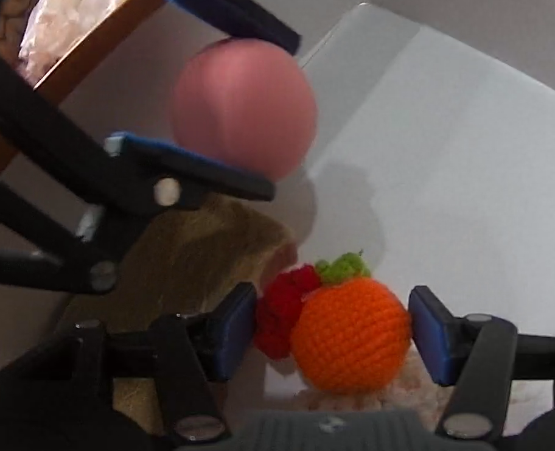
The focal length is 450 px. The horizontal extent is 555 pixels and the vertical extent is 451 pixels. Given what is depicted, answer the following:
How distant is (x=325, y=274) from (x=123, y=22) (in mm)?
107

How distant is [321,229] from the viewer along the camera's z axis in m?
0.219

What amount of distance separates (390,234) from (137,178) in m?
0.129

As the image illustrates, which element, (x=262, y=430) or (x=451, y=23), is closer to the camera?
(x=262, y=430)

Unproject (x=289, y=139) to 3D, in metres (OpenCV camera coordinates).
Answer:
(0.004, -0.032, 0.167)

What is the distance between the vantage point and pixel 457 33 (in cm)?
24.1

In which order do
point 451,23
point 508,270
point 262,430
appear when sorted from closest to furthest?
point 262,430 → point 508,270 → point 451,23

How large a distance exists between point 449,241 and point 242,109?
4.65 inches

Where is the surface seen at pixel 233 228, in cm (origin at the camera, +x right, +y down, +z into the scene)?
(-2.0, 0.1, 20.5)

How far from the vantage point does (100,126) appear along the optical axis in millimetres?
160

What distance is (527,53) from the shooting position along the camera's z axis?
0.707 feet

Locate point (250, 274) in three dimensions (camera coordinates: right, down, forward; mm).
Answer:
(-12, 21, 200)

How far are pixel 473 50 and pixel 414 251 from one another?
13.3 centimetres

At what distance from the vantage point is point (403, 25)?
255 millimetres

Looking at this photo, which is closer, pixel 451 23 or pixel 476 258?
pixel 476 258

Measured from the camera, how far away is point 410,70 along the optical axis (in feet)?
0.797

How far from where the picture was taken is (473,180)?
215 millimetres

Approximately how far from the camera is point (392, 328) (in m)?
0.109

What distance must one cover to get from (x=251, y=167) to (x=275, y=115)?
2.0 centimetres

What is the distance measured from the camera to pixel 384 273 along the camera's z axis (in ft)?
0.675

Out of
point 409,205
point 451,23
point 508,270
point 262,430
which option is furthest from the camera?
point 451,23

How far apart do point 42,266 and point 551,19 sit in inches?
9.58

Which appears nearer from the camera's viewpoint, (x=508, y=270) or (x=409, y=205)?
(x=508, y=270)
